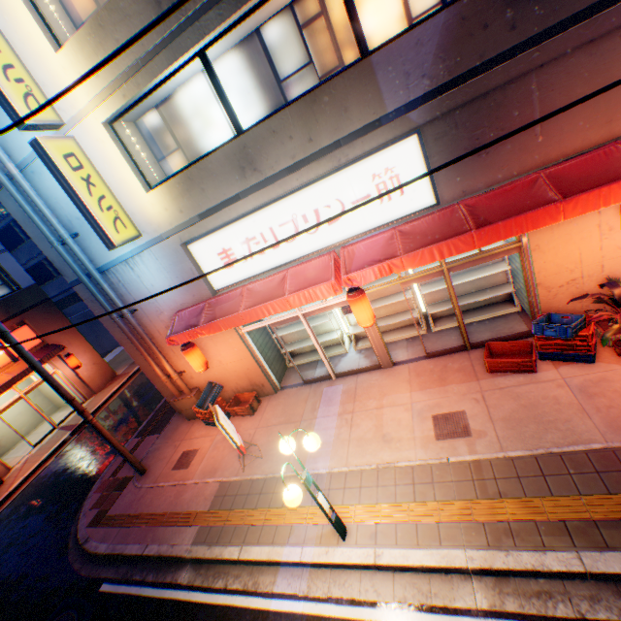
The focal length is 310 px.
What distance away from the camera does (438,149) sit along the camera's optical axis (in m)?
6.09

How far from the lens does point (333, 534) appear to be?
18.4ft

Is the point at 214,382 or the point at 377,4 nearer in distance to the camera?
the point at 377,4

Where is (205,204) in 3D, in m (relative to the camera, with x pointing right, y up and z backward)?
(-2.50, 2.52, -7.38)

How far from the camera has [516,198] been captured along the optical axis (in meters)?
5.62

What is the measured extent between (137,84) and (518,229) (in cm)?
793

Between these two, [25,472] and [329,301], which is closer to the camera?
[329,301]

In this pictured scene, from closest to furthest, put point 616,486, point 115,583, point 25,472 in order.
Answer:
point 616,486
point 115,583
point 25,472

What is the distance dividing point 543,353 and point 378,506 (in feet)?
15.5

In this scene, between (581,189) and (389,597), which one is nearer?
(389,597)

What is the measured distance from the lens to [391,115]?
18.8ft

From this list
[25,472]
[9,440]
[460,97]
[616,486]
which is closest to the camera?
[616,486]

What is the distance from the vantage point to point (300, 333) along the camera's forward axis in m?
11.0

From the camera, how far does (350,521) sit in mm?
5645

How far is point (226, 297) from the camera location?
8.28 meters

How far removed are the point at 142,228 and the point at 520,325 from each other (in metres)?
10.1

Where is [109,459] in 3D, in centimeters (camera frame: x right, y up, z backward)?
(-756, -560, -1166)

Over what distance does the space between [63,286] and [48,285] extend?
1.48 meters

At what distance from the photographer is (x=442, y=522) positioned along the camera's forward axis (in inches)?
197

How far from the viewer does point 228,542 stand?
6359 millimetres

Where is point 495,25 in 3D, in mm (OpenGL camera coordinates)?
(2902, 4471, -4875)

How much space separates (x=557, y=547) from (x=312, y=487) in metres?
4.10

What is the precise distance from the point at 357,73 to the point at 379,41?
1232 millimetres
